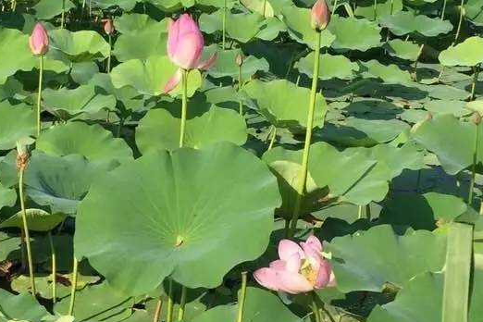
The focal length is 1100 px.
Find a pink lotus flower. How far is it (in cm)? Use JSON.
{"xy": [297, 267], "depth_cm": 217.1}
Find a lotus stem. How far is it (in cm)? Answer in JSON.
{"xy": [307, 130], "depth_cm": 297.3}
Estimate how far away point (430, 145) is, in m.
3.357
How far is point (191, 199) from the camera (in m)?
2.592
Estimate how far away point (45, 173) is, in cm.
302.8
